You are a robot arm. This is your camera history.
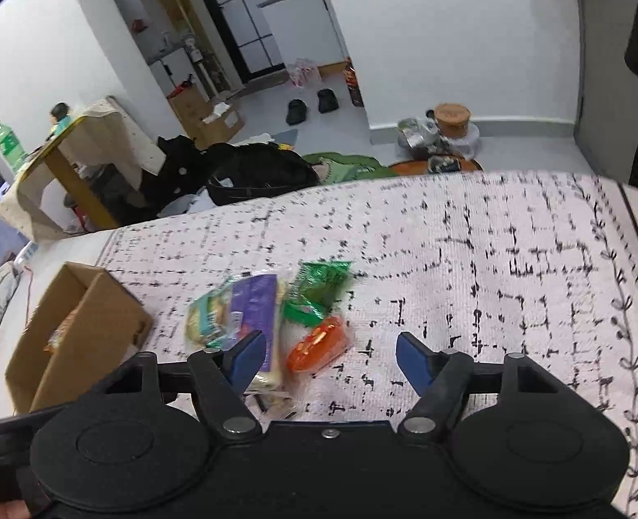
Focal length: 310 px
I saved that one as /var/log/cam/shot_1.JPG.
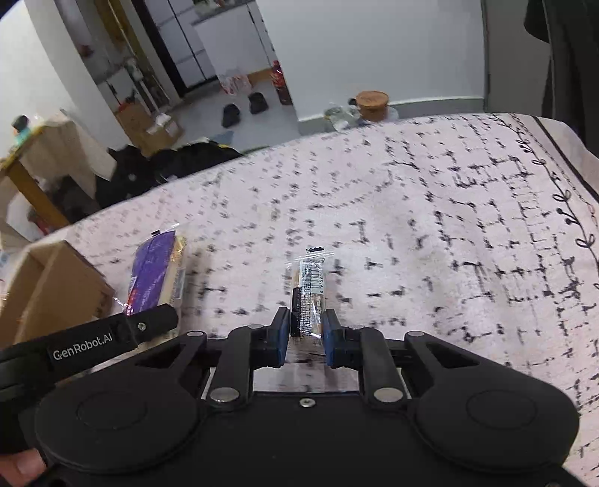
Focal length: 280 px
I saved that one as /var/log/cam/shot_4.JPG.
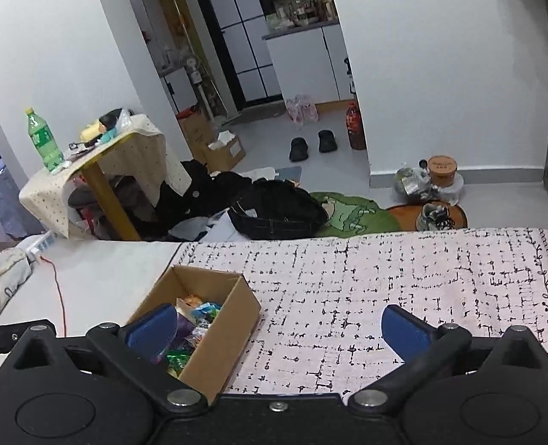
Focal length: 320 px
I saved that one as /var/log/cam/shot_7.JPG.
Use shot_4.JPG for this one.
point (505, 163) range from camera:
198 millimetres
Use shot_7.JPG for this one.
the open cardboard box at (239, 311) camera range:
451 millimetres
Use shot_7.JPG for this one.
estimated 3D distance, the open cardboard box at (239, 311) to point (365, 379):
203 millimetres
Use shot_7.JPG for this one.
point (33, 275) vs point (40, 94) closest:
point (33, 275)
